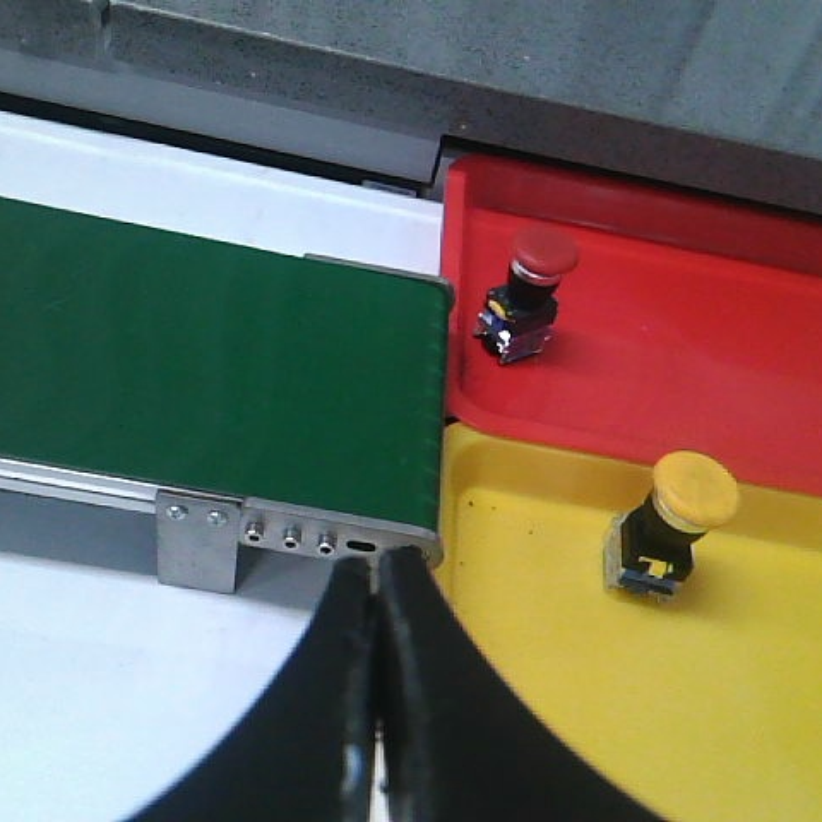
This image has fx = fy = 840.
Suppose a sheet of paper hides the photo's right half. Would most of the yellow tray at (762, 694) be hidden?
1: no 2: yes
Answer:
2
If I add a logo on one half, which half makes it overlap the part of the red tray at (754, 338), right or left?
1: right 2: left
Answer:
1
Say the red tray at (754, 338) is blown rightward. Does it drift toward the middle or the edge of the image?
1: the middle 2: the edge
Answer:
2
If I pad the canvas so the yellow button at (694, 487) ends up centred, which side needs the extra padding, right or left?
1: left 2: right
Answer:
2
